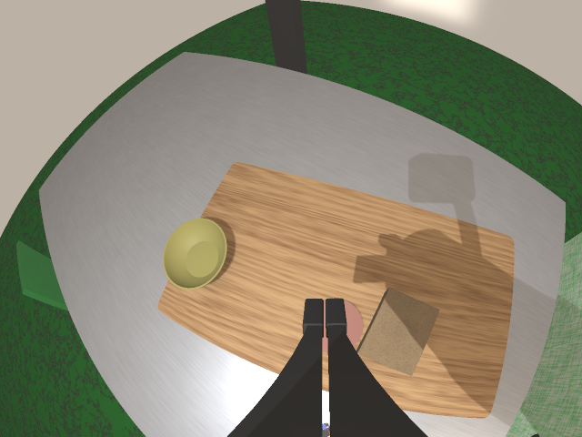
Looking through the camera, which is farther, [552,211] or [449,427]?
[552,211]

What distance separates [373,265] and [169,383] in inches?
16.09

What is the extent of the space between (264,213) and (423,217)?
29.1 centimetres

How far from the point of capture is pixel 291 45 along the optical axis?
144.7cm

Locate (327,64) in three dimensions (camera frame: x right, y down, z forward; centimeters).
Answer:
(33.7, -160.9, 227.7)

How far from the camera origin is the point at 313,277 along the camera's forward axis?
394mm

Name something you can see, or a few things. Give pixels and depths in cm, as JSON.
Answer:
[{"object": "box", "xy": [398, 331], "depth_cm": 29.7}, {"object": "bowl", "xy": [195, 254], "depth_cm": 44.2}]

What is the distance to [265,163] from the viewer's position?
523 millimetres

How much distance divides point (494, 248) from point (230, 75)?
889 mm

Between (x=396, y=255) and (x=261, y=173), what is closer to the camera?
(x=396, y=255)

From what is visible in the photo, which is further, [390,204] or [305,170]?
[305,170]

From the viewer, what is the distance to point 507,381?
24.2cm

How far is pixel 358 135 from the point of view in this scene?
52.6 centimetres

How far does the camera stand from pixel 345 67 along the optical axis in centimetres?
220.6

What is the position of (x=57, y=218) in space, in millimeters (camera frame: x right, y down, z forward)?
(-780, -1, 590)

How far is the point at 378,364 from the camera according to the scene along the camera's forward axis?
0.31m

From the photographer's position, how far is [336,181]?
0.47 meters

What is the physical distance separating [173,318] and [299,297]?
0.759 feet
